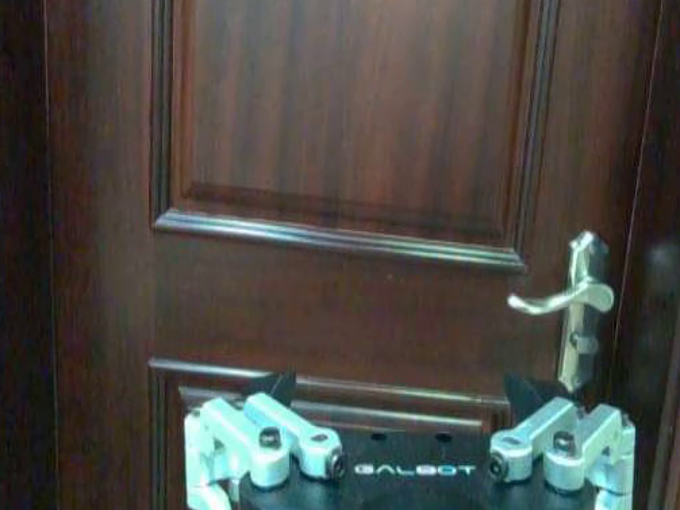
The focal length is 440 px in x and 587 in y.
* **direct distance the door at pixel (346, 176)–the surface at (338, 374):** 0.18 meters
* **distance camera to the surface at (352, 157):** 0.52 meters
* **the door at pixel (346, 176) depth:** 0.52 meters
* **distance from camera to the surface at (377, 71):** 0.50 meters
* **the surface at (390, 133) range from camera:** 0.51 meters
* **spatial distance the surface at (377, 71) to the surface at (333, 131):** 0.07 meters
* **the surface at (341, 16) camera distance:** 0.49 meters
